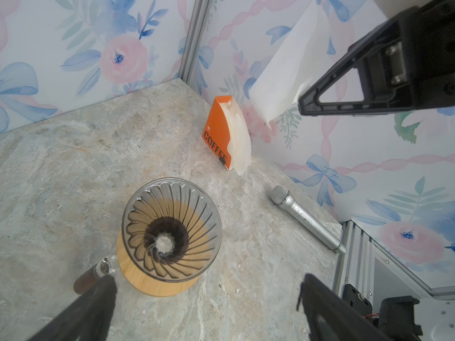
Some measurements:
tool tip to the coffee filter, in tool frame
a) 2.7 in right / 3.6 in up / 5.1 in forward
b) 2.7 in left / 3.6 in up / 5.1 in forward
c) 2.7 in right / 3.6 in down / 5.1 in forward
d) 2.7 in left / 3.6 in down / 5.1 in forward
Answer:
a) 2.7 in right / 3.6 in up / 5.1 in forward
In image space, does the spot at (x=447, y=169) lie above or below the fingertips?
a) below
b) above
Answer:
b) above
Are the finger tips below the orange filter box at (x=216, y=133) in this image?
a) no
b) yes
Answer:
b) yes
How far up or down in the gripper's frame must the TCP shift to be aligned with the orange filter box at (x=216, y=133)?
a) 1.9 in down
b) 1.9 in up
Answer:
a) 1.9 in down
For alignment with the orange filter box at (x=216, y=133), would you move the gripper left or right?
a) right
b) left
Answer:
a) right
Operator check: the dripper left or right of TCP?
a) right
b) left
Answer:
b) left
